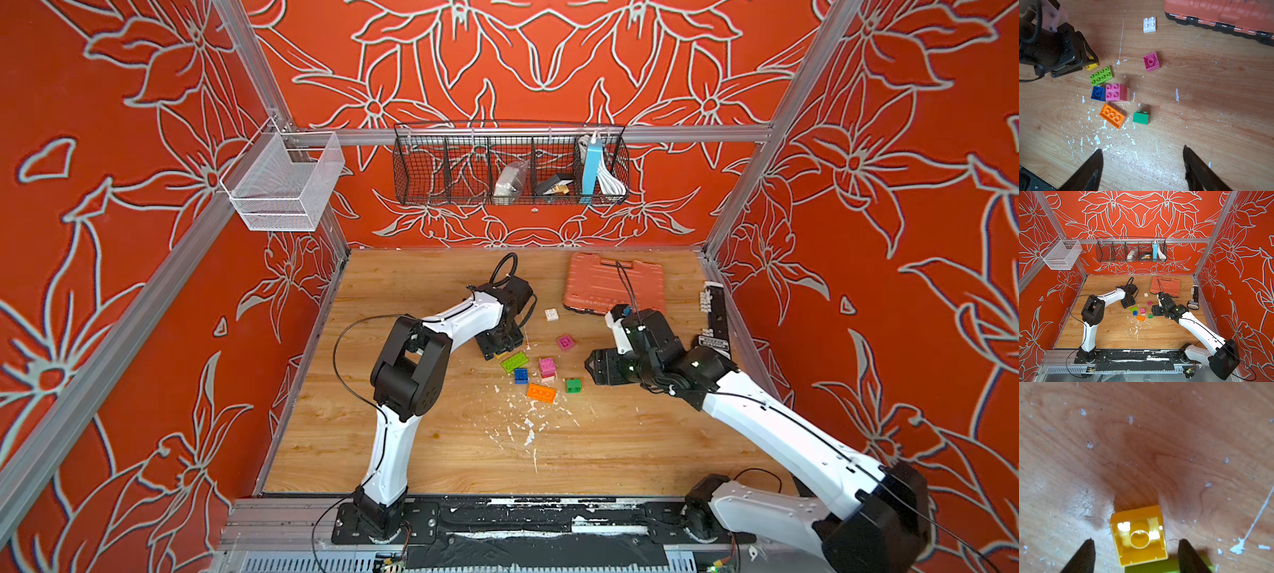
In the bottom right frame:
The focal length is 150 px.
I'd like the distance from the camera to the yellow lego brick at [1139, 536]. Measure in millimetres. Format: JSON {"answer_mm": 98}
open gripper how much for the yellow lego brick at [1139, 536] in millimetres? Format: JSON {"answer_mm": 32}
